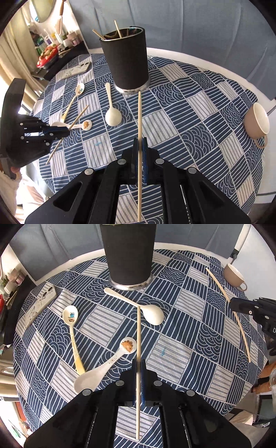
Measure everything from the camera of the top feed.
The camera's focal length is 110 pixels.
The z-distance from the camera to the holder at x=128, y=60 is 21cm.
As the crow flies, pixel x=164, y=197 to pixel x=84, y=77 is 44cm.
The camera sees pixel x=149, y=174 at a depth of 7cm.
Straight-line distance, the holder at x=128, y=60 to pixel x=146, y=86: 11cm.
Pixel x=131, y=33 appears at a camera distance of 22cm.
Measured from the camera, the closer of pixel x=135, y=53 and pixel x=164, y=197 is pixel x=164, y=197.
In this image, the depth of pixel x=168, y=171 is roughly 7cm.
